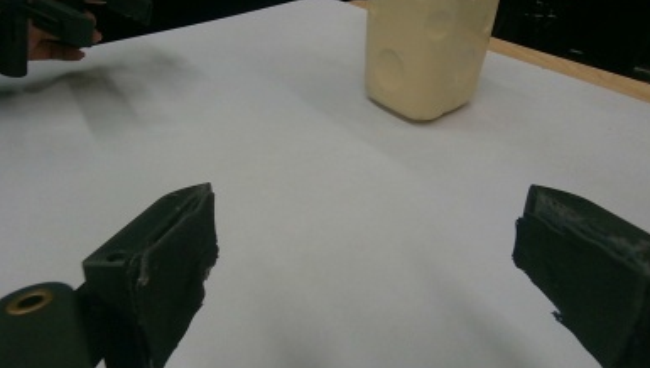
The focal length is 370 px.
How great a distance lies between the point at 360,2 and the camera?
2.049ft

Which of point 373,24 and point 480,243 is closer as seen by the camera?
point 480,243

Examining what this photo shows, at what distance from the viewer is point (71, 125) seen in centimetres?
32.8

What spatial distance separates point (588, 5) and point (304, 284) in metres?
2.06

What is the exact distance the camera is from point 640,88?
1.279 ft

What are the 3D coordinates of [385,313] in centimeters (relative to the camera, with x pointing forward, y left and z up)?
(18.3, -3.0, -6.5)

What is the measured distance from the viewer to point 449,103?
12.16 inches

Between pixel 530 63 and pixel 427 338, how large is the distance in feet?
1.32

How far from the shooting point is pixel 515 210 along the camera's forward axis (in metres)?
0.23

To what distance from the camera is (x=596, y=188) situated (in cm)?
24.8

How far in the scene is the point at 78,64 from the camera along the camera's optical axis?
433 mm

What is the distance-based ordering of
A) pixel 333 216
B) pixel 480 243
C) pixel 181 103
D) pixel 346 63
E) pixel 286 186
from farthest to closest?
pixel 346 63 > pixel 181 103 > pixel 286 186 > pixel 333 216 > pixel 480 243

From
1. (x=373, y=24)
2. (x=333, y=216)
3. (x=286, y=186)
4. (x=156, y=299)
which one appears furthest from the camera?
(x=373, y=24)

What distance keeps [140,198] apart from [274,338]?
14.3cm

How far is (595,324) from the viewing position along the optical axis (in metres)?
0.07

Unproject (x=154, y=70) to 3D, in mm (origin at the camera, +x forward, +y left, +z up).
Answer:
(413, 192, 128)

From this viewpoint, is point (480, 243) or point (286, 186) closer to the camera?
point (480, 243)

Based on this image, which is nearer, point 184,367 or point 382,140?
point 184,367

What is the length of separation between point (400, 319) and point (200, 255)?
0.13 meters

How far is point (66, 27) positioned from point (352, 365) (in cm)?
30.9

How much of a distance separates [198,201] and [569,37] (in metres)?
2.19

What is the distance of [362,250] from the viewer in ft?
0.70

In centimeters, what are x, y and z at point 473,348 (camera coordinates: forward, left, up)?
(16.8, -6.9, -7.6)
